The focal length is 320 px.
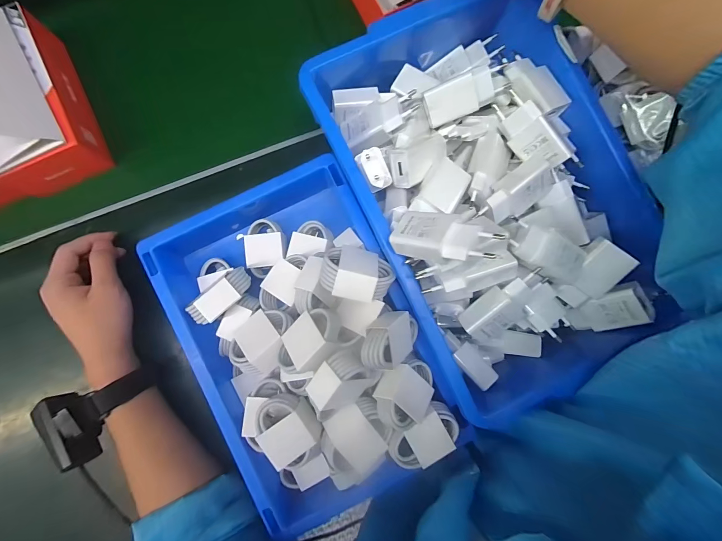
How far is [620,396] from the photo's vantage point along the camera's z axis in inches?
9.17

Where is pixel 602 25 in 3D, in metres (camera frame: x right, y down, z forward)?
(0.202, -0.205, 0.268)

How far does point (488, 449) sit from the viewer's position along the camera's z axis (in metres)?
0.296

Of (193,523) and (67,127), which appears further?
(67,127)

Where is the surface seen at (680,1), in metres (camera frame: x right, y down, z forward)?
(0.227, -0.191, 0.227)

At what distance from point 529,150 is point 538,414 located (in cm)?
23.8

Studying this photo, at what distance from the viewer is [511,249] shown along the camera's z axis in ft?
0.931

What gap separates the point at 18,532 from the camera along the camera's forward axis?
352mm

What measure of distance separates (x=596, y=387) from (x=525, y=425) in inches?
2.50

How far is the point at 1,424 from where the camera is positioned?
0.354 metres

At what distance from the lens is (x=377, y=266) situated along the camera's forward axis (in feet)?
0.946

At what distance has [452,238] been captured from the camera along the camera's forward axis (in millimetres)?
236

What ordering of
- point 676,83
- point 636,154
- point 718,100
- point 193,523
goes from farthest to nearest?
point 636,154
point 193,523
point 676,83
point 718,100

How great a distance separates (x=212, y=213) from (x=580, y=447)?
35.4cm

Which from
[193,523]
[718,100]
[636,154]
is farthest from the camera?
[636,154]

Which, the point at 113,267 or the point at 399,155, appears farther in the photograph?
the point at 113,267

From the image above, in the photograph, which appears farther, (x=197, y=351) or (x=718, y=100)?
(x=197, y=351)

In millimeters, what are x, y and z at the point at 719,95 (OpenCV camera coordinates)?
(234, -114, 209)

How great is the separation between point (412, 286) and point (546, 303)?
5.22 inches

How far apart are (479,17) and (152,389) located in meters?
0.521

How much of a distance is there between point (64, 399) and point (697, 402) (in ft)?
1.594

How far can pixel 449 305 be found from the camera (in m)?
0.311

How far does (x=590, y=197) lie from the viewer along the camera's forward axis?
338 millimetres
